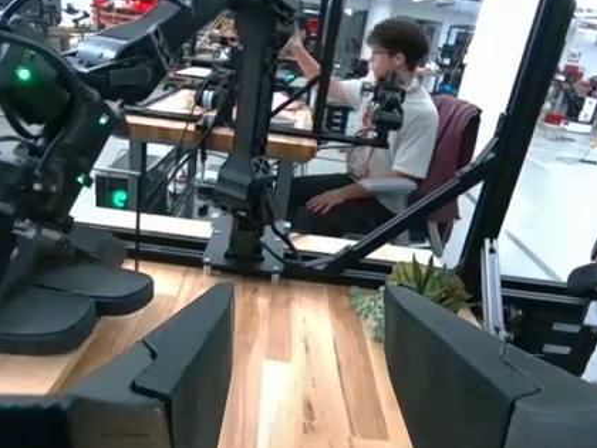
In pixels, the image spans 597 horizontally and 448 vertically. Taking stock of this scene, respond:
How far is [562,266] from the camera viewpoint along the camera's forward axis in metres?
2.939

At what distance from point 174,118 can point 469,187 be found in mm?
1445

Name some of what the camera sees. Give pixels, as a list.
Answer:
- person [418,137]

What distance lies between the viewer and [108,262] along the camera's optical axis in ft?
1.691

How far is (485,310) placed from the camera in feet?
2.330

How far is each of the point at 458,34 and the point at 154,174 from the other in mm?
3945

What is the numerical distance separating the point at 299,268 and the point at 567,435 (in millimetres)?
711

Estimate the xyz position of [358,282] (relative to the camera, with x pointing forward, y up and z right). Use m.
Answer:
(0.759, -0.095, 0.098)

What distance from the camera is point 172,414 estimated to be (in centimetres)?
6.4

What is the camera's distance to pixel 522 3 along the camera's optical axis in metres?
3.994

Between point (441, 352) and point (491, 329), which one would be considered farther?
point (491, 329)

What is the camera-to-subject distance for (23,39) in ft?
1.254

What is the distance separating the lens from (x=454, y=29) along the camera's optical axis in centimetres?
477.4

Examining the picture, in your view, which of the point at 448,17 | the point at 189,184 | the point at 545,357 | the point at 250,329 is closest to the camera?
the point at 250,329

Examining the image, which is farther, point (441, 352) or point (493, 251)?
point (493, 251)

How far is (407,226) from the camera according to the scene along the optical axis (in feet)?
2.380

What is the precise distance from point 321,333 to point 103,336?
28.4 centimetres

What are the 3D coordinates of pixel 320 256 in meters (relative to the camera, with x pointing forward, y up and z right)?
(0.789, -0.056, 0.036)
